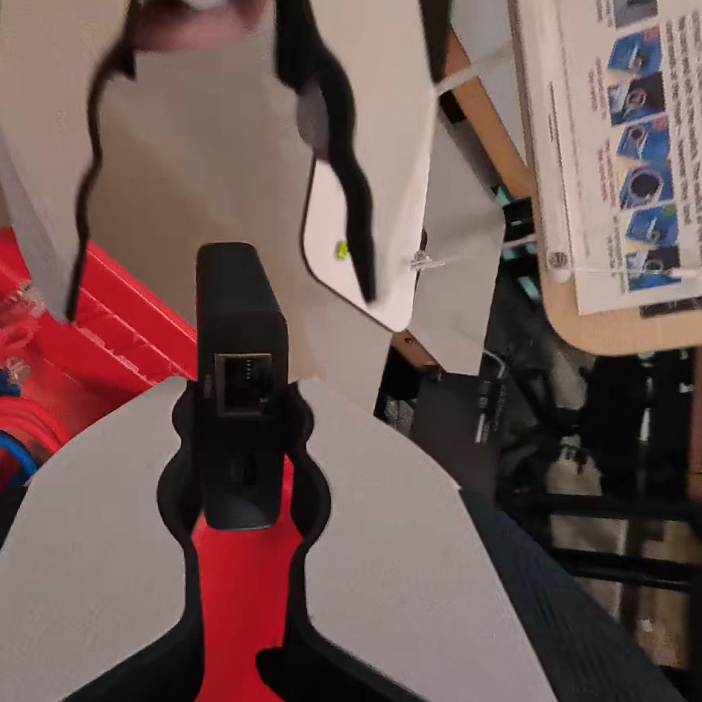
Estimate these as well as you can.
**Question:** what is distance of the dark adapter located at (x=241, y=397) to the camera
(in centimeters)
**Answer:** 12.2cm

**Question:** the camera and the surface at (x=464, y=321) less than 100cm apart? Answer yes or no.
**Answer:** Yes

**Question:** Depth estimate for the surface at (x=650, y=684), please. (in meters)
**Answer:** 0.069m

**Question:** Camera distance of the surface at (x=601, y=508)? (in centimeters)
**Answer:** 196.7cm

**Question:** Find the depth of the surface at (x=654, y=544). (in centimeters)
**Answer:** 377.2cm

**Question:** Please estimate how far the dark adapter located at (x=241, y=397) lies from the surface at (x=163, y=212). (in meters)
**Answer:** 0.307m

